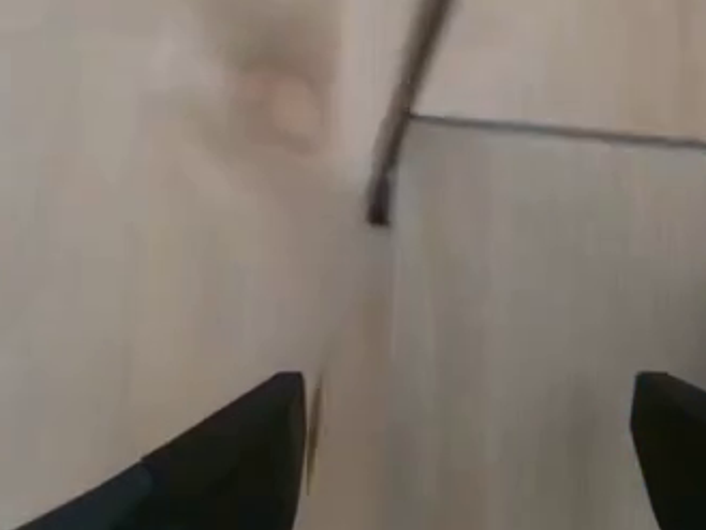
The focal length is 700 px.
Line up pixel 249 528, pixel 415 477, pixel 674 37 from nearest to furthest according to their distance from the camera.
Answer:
pixel 249 528 → pixel 415 477 → pixel 674 37

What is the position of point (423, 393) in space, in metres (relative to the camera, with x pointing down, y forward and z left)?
(0.022, 0.117, -0.012)

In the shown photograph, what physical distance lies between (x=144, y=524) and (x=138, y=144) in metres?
0.124

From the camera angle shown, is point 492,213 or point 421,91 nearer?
point 492,213

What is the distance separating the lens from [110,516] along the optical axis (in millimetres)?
65

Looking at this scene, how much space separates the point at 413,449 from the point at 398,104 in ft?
0.293

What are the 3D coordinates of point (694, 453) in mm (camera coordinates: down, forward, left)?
(24, 86, -44)

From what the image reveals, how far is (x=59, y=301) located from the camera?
16.2 cm

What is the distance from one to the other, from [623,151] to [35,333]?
0.131m

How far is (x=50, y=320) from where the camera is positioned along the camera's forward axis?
0.161m

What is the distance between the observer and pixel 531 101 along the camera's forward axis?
0.585ft

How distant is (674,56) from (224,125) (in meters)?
0.120

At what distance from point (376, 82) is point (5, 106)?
88mm

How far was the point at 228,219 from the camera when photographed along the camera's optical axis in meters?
0.168

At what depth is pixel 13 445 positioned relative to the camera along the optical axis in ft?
0.511

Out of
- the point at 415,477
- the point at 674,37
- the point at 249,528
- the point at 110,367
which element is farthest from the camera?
the point at 674,37

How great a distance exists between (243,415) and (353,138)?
0.100 metres

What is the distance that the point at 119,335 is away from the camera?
6.36 inches

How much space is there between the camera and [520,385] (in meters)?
0.118

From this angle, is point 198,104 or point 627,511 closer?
point 627,511

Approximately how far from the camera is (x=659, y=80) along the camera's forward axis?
182mm

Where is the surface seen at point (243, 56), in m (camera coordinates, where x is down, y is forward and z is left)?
(-0.051, 0.176, 0.027)

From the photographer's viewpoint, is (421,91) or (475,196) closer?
(475,196)
